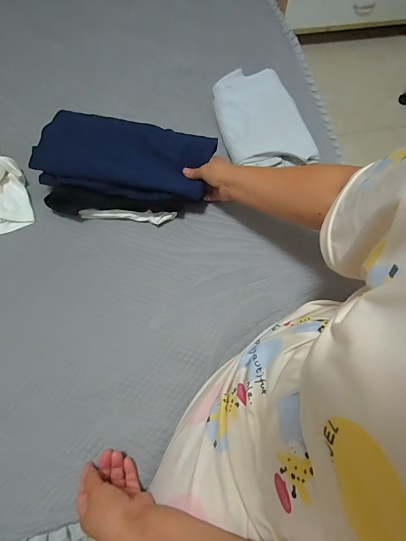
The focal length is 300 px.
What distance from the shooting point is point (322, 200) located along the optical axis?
392mm

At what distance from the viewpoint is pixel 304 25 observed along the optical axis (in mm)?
1488

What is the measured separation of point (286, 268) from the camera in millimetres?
553

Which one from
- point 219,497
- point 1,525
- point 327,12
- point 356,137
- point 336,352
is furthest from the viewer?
point 327,12

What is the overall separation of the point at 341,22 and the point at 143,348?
5.925 ft

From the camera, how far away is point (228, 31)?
2.710 feet

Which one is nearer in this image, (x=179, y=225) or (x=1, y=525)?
(x=1, y=525)

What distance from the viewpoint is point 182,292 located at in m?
0.544

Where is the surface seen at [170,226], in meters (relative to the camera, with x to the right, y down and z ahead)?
(-0.065, -0.086, 0.597)

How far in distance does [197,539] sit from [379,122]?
1744 millimetres

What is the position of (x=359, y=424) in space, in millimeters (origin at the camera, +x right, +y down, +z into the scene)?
(107, 105, 207)

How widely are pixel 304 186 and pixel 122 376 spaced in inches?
15.68

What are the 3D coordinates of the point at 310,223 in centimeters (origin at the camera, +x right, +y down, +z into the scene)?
(15.0, -6.6, 42.2)

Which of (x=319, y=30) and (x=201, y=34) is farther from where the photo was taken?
(x=319, y=30)

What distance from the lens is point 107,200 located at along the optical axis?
58.0 cm

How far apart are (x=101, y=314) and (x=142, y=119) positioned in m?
0.485

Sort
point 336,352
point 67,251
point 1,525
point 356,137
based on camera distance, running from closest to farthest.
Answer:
point 336,352
point 1,525
point 67,251
point 356,137

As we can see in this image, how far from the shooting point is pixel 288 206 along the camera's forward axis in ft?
1.417

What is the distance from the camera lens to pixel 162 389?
484 mm

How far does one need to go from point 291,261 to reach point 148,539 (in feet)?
1.442

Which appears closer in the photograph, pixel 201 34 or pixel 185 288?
pixel 185 288

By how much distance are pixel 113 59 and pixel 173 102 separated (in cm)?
26.9

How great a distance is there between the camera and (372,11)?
55.70 inches
